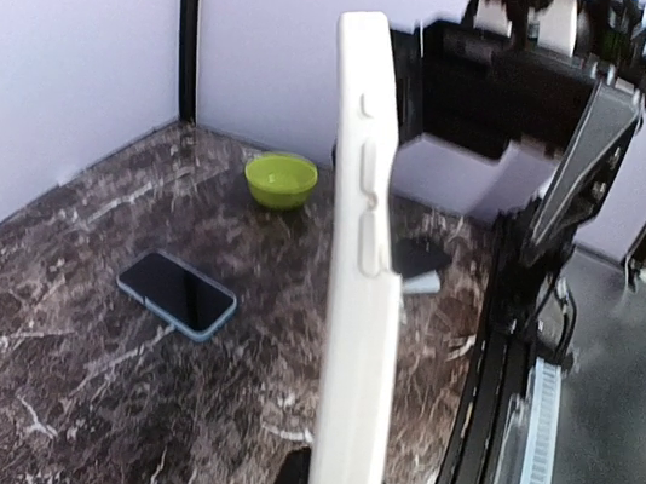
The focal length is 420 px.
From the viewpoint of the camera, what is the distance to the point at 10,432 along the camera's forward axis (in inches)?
11.91

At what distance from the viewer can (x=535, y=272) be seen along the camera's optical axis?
0.511 meters

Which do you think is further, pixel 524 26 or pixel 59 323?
pixel 59 323

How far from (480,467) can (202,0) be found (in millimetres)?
950

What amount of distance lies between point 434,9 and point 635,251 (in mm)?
581

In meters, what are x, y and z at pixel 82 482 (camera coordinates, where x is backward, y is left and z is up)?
(-0.290, 0.218, -0.218)

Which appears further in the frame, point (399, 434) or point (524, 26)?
point (399, 434)

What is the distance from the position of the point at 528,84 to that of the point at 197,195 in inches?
22.40

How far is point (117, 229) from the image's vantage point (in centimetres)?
56.1

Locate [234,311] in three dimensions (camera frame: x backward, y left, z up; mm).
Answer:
(-476, 104, -82)

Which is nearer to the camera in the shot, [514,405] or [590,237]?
[514,405]

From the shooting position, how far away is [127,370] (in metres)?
0.392

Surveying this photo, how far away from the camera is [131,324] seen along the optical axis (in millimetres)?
439

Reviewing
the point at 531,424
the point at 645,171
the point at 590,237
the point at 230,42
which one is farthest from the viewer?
the point at 230,42

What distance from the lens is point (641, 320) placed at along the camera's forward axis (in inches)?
21.95

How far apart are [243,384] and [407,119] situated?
0.316 m

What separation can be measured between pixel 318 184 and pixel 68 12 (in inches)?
21.22

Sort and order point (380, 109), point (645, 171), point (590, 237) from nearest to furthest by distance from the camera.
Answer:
point (380, 109) < point (645, 171) < point (590, 237)

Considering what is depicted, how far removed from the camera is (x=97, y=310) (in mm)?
444

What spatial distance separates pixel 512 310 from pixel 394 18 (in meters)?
0.510

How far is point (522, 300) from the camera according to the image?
53.4 centimetres

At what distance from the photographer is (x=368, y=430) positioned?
0.206 ft

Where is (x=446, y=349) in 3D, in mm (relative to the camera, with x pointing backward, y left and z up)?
(-478, -150, -129)
